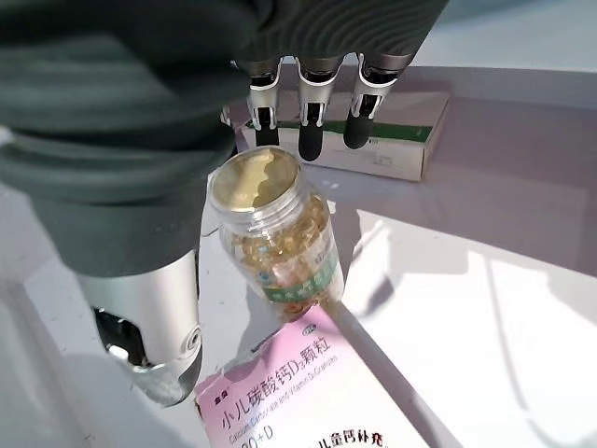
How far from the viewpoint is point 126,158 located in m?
0.048

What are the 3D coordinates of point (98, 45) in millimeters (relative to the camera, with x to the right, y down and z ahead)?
(-26, -24, 39)

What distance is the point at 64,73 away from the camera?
0.129 feet

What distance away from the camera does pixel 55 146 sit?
0.146 feet

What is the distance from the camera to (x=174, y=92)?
4.5 cm

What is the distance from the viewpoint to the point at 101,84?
4.1 cm

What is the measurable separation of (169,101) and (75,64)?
1.2cm

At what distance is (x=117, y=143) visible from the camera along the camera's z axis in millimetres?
46

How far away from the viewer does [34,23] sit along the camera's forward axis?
0.117 feet

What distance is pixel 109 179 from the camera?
4.8 cm

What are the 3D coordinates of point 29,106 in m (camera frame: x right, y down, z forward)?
(-0.037, -0.017, 0.040)

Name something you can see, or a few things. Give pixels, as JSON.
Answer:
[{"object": "pink packet", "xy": [300, 400]}, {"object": "bottle", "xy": [277, 235]}]
